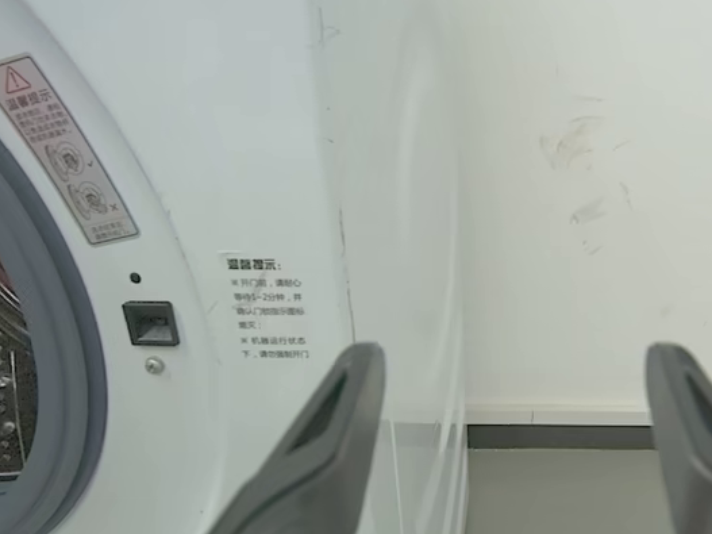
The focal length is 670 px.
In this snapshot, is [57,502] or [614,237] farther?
[614,237]

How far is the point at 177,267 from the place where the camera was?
0.330m

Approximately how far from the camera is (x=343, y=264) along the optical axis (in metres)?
0.293

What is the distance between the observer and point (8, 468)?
1.734 ft

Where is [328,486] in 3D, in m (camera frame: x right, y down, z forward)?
(-0.003, 0.028, 0.086)

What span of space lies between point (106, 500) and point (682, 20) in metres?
0.773

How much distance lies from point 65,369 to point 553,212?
0.665 metres

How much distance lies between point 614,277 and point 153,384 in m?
0.695

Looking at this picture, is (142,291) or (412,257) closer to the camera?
(142,291)

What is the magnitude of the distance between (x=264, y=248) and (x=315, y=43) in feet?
0.275

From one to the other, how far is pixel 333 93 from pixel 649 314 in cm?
75.2

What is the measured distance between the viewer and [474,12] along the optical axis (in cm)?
82.2

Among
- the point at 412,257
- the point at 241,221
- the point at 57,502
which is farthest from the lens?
the point at 412,257

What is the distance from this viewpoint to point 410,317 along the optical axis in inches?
17.19

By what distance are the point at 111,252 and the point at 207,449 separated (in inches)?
4.13

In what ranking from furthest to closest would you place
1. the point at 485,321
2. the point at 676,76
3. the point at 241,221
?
1. the point at 485,321
2. the point at 676,76
3. the point at 241,221

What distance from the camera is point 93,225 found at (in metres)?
0.334

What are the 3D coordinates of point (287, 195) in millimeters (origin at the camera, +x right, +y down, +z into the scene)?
(-26, -28, 285)

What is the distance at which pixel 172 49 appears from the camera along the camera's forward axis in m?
0.275

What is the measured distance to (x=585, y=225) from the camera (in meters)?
0.873

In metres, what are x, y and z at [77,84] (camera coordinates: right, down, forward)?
(-0.110, -0.073, 0.309)

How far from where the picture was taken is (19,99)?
1.048 ft

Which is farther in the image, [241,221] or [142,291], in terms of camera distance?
[142,291]
